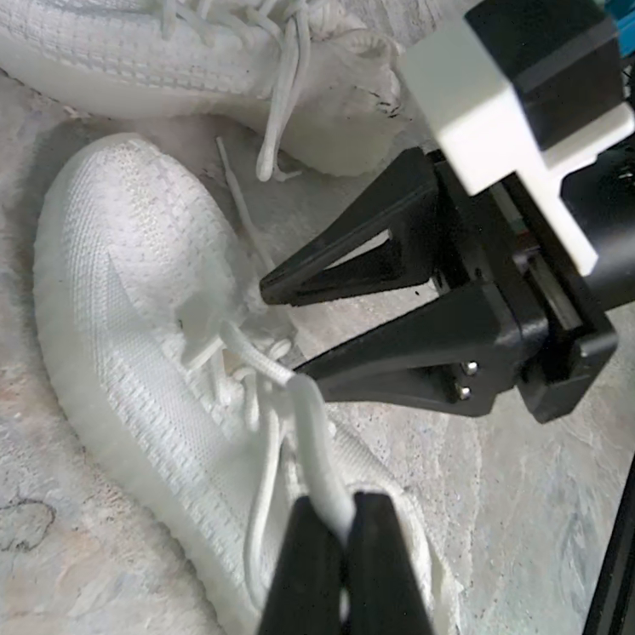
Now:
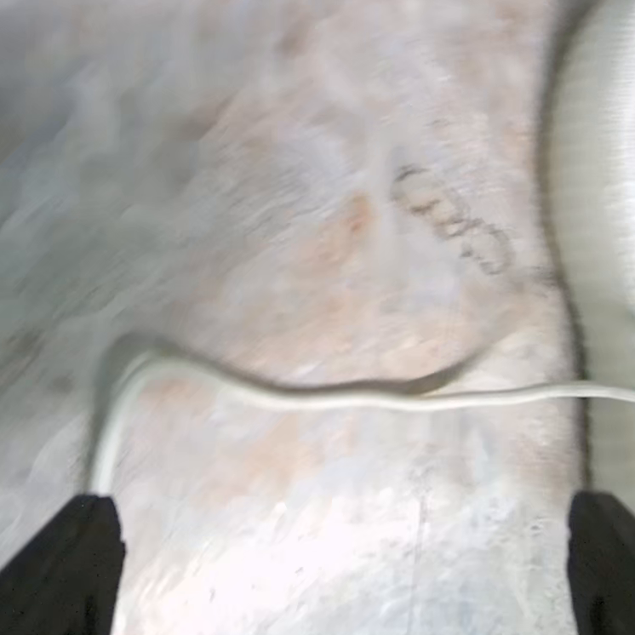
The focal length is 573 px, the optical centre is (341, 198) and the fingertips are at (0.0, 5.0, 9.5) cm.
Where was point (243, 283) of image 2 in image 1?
out of view
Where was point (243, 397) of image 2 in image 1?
out of view
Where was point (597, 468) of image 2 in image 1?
out of view
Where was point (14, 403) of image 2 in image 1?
out of view
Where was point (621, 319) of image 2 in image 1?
[178, 505]
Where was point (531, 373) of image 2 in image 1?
[128, 604]
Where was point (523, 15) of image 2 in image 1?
out of view
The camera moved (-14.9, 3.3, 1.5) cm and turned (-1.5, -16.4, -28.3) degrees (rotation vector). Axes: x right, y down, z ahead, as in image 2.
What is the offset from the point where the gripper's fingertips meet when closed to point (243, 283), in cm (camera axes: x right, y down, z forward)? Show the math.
Same point in image 1: out of view, so can't triangulate
Depth ≈ 17.9 cm
Right of the camera ≈ -3.1 cm
Down from the camera ≈ 2.5 cm
From the fingertips = (right, down, depth) − fingertips = (-3.1, 2.5, 17.9) − (0.0, 5.0, 9.5) = (-3.1, -2.5, 8.4) cm
If I closed now, would that point be between the fingertips? no
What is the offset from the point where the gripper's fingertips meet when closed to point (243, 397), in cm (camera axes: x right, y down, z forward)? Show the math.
Same point in image 1: out of view, so can't triangulate
Depth ≈ 17.6 cm
Right of the camera ≈ -3.0 cm
Down from the camera ≈ 5.7 cm
From the fingertips = (right, down, depth) − fingertips = (-3.0, 5.7, 17.6) − (0.0, 5.0, 9.5) = (-3.0, 0.7, 8.1) cm
If I closed now, would that point be between the fingertips? no
